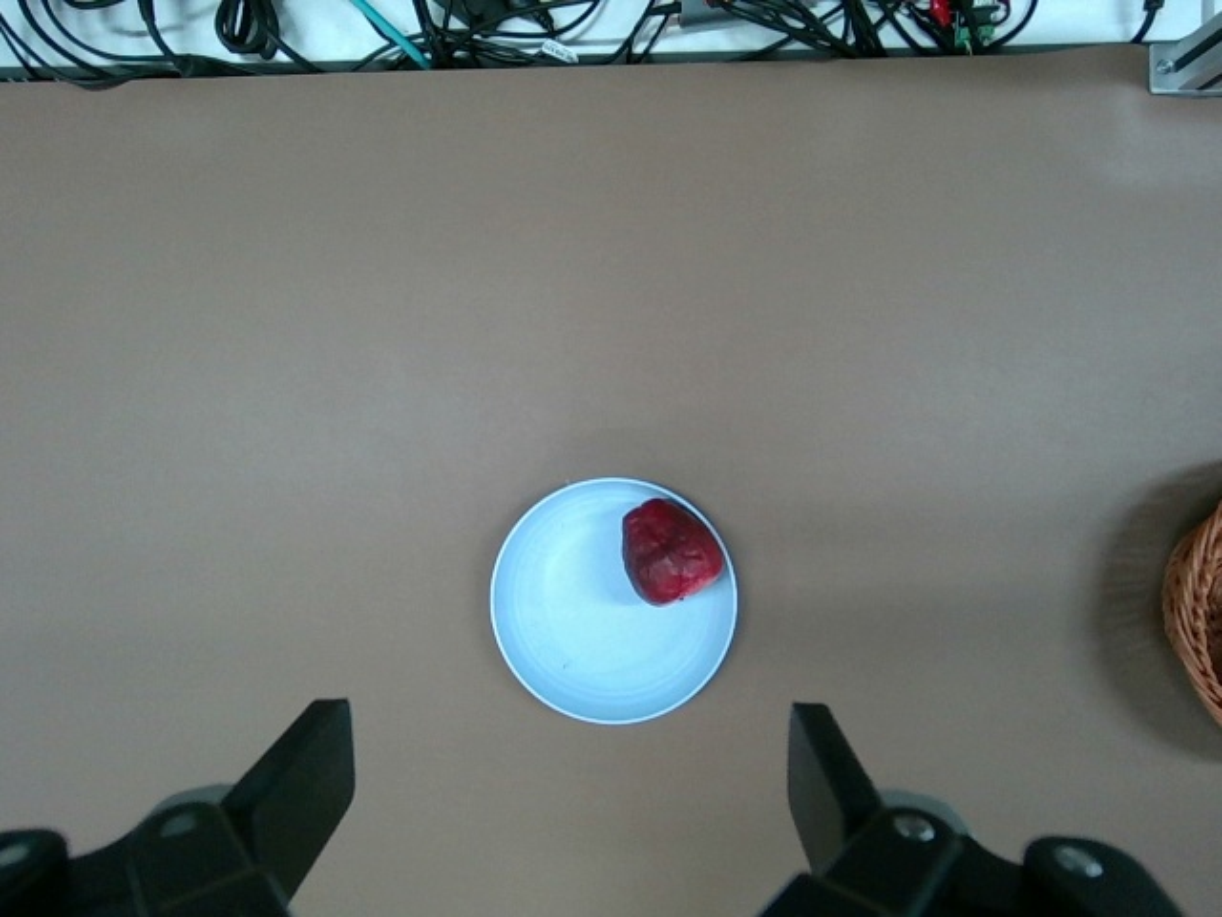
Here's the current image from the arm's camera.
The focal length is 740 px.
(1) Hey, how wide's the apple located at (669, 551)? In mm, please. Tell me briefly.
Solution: The width of the apple located at (669, 551) is 70 mm.
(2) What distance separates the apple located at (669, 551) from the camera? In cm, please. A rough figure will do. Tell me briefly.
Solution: Looking through the camera, the apple located at (669, 551) is about 54 cm away.
